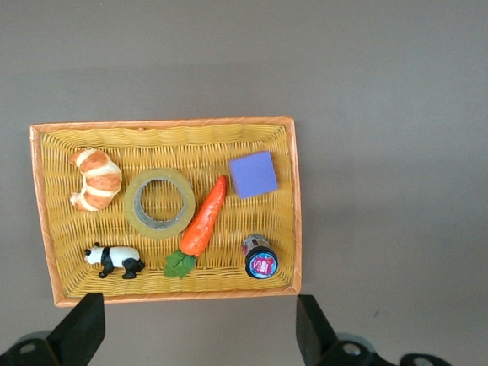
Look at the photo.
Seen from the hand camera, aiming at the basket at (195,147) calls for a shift up.
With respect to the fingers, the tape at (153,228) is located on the left.
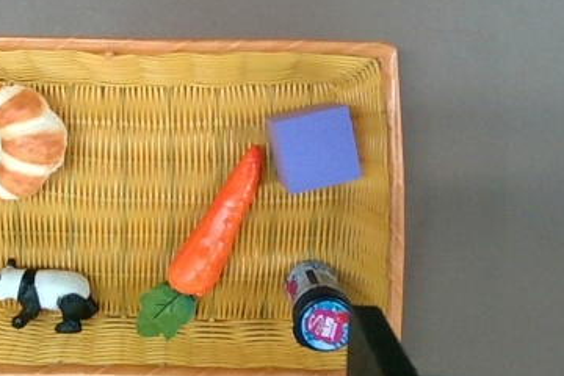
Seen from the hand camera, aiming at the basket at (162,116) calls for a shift up.
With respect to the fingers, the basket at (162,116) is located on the left.
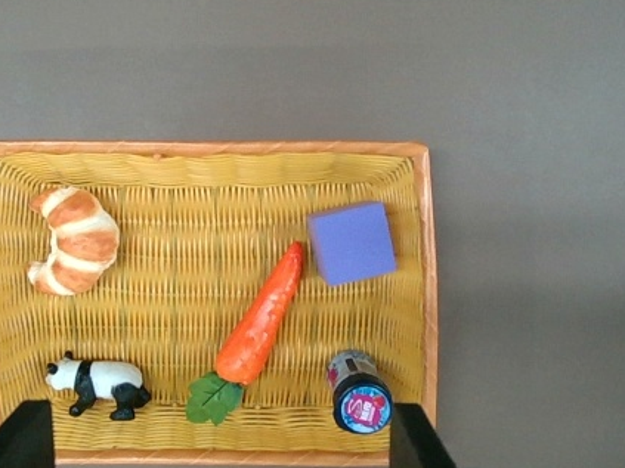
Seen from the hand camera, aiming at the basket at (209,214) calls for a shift up.
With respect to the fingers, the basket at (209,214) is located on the left.
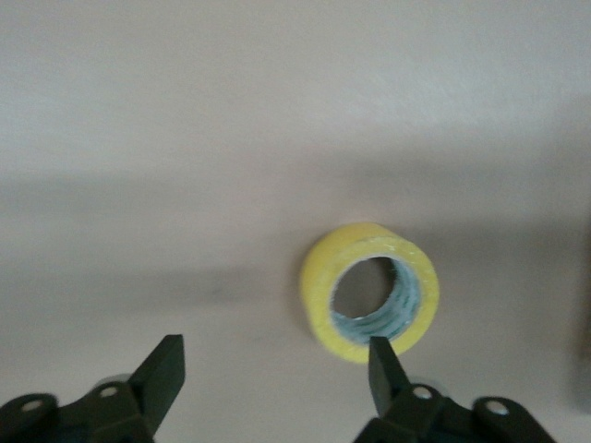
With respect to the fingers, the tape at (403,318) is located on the right.
